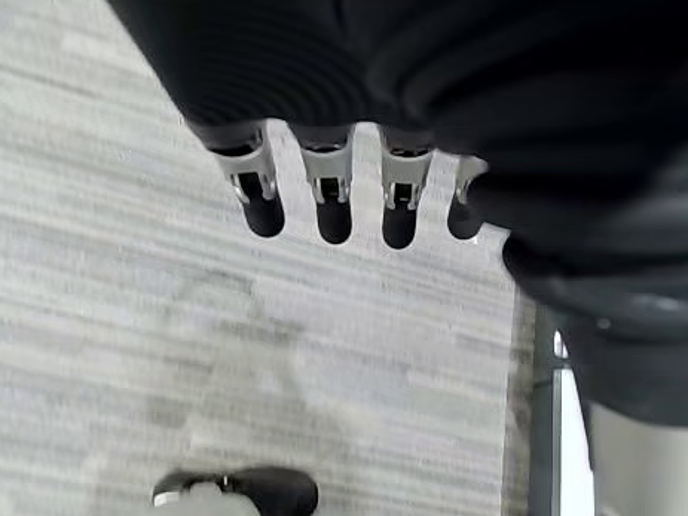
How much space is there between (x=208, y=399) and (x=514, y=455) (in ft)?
1.319

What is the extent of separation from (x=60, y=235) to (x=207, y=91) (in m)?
0.619

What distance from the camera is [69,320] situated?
0.580 meters

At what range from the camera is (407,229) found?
0.649 ft

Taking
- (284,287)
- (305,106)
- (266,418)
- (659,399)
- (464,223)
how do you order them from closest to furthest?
(659,399) → (305,106) → (464,223) → (266,418) → (284,287)

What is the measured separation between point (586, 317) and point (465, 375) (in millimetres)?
607

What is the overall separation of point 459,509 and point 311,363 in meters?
0.265

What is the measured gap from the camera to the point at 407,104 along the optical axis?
2.65 inches

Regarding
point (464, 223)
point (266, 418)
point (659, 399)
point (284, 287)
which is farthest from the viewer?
point (284, 287)

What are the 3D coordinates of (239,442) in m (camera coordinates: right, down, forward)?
(-0.121, 0.217, 0.551)

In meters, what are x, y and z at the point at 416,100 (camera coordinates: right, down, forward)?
(0.010, -0.021, 0.064)

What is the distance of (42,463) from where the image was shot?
0.518 meters

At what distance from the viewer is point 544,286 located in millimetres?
54

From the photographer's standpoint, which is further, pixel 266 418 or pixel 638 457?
pixel 266 418

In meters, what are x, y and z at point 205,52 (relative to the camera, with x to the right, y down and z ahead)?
(-0.020, -0.031, 0.076)

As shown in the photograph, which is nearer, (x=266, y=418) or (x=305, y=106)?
(x=305, y=106)

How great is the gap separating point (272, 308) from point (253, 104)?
543 mm

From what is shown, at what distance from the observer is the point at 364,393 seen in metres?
0.593

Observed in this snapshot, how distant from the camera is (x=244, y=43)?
0.072 metres

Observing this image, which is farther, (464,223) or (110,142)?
(110,142)

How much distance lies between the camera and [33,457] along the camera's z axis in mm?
520

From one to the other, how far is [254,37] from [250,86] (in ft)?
0.045

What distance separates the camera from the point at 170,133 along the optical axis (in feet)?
2.292
